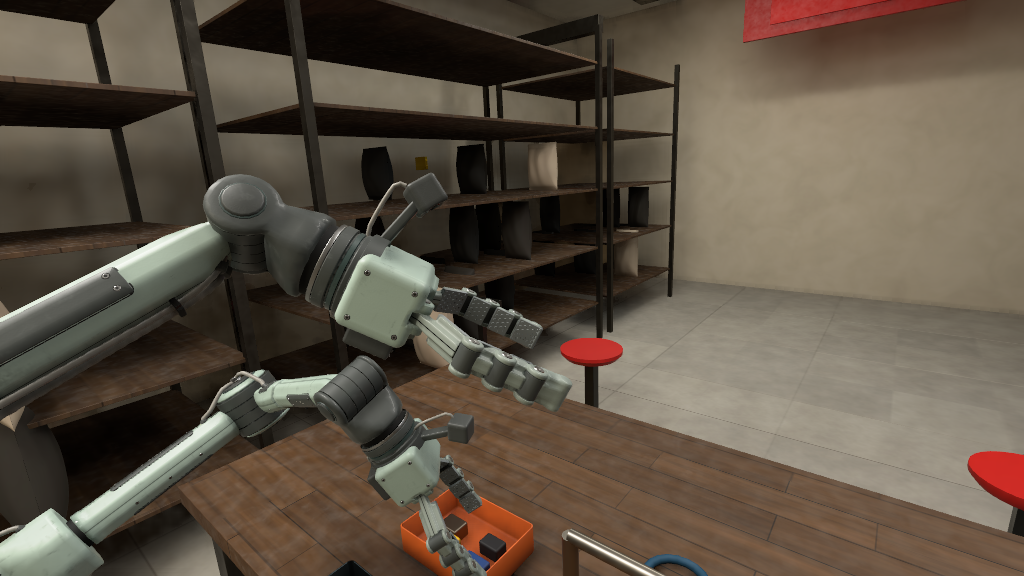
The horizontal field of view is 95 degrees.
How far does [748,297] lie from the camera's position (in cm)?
545.2

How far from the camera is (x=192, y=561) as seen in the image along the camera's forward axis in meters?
1.980

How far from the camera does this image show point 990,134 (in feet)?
14.219

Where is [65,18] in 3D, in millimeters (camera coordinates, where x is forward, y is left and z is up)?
(2282, 2145, 1295)

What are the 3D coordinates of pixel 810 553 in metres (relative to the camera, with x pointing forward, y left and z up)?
(0.904, -0.568, -0.506)

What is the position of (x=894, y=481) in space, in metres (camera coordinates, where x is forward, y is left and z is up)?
(2.261, -1.821, -0.921)

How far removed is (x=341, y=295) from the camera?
1.077 feet

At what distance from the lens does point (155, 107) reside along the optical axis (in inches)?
74.84

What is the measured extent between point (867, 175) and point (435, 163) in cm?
450.2

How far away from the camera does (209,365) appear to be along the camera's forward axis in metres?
1.898

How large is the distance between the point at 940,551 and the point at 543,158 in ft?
10.527

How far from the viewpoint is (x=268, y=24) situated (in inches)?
98.63

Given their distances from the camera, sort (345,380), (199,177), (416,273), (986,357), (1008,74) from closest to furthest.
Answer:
1. (416,273)
2. (345,380)
3. (199,177)
4. (986,357)
5. (1008,74)

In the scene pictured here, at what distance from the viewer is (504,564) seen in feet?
2.827

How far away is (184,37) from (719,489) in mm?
2198

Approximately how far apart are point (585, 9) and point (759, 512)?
6305mm

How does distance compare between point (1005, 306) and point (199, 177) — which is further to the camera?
point (1005, 306)

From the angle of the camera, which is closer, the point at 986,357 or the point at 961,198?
the point at 986,357

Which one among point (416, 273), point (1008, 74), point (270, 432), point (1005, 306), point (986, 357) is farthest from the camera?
point (1005, 306)

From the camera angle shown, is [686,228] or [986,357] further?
[686,228]

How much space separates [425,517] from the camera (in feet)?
1.673

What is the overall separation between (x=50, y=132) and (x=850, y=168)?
6645mm

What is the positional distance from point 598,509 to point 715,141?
5753 millimetres
